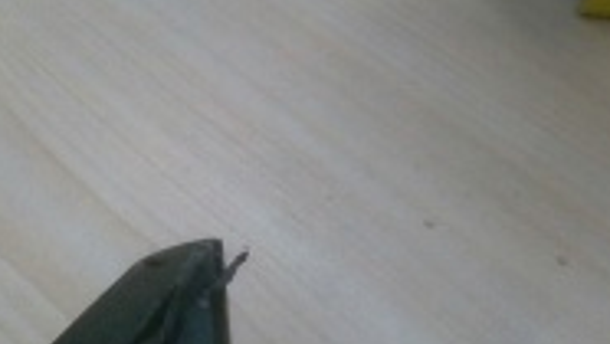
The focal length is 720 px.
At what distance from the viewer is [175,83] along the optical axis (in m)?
0.164

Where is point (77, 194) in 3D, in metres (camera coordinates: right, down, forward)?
(-0.044, 0.005, 0.150)

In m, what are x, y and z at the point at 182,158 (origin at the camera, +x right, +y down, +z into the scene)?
(-0.024, -0.002, 0.152)

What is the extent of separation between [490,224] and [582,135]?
0.101 ft

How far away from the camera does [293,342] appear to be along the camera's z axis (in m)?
0.127

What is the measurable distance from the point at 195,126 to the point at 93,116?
0.072ft

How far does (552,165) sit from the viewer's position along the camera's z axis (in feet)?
0.472

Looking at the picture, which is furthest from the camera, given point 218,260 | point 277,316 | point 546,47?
point 546,47

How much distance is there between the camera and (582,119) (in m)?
0.150

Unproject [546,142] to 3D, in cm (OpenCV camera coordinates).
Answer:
(5.1, -0.6, 14.7)

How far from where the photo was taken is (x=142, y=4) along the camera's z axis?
178 mm

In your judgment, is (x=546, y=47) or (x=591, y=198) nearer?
(x=591, y=198)

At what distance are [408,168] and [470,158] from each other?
0.013 m

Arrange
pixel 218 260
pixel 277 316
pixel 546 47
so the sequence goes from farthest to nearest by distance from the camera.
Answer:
pixel 546 47
pixel 277 316
pixel 218 260

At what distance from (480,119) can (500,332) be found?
0.161 ft

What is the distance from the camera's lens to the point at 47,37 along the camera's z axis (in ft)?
0.572

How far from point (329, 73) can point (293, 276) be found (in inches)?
1.98

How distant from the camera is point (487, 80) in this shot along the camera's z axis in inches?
6.21

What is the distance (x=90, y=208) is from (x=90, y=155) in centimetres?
1.3

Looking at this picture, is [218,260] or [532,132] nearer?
[218,260]

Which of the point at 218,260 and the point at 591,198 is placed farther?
the point at 591,198

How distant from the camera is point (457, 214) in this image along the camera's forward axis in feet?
0.458

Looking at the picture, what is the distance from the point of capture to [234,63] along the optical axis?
0.544 ft
